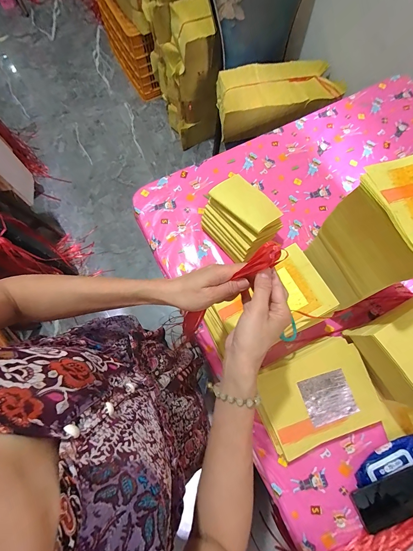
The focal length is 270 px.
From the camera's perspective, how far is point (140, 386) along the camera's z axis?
0.333m

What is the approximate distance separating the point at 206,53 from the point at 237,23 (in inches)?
7.96

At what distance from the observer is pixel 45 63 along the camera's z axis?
190.9cm

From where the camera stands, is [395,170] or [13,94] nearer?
[395,170]

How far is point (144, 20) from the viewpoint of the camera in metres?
1.328

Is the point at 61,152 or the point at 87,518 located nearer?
the point at 87,518

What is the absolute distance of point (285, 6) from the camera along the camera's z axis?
1.002 meters

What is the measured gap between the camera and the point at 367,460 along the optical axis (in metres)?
0.572

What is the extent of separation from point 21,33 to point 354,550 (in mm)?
3137

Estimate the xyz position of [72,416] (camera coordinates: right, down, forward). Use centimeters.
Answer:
(-11.1, 11.7, 22.1)

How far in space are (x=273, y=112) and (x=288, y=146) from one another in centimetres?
35.1

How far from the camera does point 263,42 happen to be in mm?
1095

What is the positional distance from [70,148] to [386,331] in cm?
190.5

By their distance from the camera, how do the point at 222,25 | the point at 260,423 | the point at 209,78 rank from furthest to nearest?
the point at 209,78
the point at 222,25
the point at 260,423

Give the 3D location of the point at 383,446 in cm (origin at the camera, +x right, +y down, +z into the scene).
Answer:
(38.2, 36.7, 57.6)

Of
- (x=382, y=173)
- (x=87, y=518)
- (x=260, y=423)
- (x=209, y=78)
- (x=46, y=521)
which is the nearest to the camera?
(x=46, y=521)

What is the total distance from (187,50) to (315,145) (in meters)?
0.788

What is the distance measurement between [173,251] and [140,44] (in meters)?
1.401

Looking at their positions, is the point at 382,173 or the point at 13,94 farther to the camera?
the point at 13,94

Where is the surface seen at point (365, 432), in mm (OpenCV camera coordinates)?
(351, 347, 592)

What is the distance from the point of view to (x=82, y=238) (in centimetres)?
150.5

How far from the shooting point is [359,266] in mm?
489

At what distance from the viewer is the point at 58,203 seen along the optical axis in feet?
5.164
